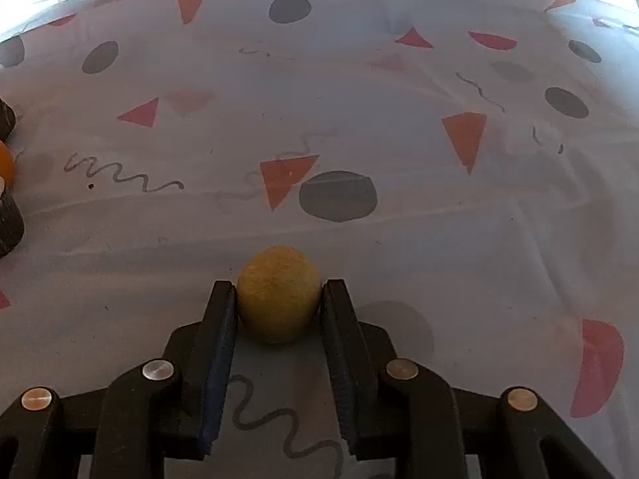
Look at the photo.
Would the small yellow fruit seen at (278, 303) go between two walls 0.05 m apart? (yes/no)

yes

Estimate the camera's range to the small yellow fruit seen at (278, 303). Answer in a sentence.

The small yellow fruit seen at (278, 303) lies at roughly 0.110 m from the camera.

